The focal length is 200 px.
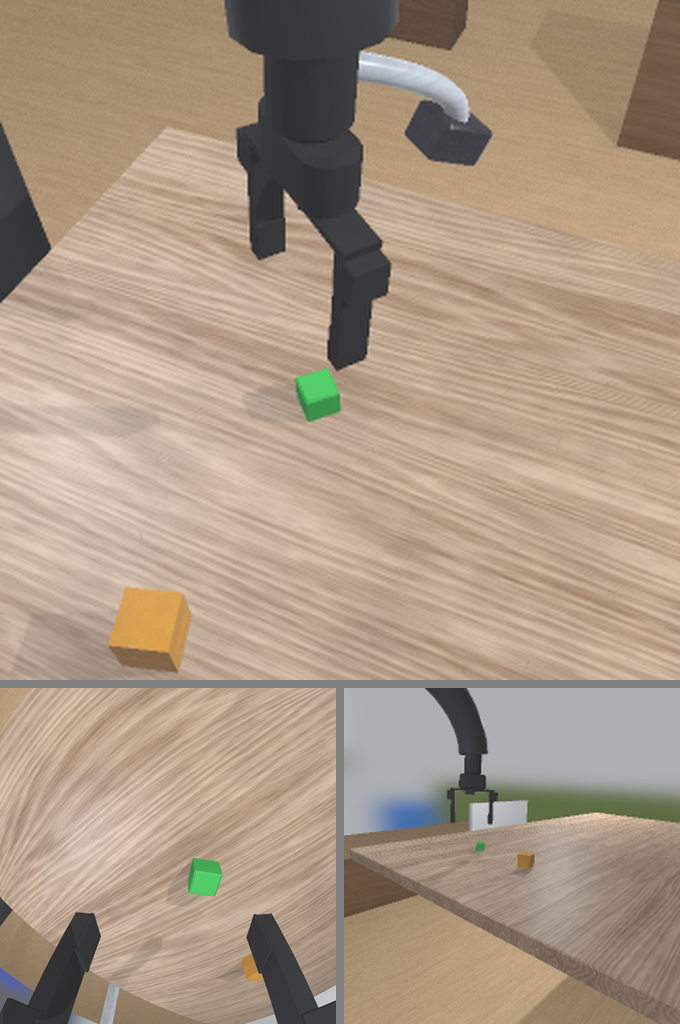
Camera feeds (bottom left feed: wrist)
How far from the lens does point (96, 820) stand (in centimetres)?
16.5

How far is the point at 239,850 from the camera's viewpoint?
0.171 meters

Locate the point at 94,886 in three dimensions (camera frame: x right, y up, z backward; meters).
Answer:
(-0.077, -0.032, -0.200)

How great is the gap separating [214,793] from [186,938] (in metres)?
0.170

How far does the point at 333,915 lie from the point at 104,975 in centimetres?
37.6

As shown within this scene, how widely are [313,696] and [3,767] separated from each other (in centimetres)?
28.9

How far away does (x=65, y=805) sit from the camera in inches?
6.24

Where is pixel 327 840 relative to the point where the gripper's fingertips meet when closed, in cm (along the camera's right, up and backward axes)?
(15.8, 5.8, -4.7)

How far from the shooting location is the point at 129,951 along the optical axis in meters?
0.251

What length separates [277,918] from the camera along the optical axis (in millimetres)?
211

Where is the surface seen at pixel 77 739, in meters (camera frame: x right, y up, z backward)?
(-0.073, 0.093, -0.131)

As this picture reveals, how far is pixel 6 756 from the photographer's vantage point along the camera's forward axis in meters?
0.135

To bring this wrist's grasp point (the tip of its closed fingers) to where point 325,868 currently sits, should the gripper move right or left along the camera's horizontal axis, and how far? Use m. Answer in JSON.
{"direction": "right", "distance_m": 0.170}

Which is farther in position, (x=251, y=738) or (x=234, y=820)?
(x=234, y=820)

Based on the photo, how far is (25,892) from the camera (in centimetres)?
21.4

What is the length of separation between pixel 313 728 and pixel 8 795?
0.944ft

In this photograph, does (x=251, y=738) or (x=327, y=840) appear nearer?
(x=251, y=738)

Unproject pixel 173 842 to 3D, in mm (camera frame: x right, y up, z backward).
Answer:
(4, 12, -171)

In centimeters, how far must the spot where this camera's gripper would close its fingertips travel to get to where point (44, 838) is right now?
15.3

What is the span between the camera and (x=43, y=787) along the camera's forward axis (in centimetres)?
15.1

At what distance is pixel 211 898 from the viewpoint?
0.651 feet

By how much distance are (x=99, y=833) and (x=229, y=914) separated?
15.7 cm

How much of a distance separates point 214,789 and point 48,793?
0.143 m
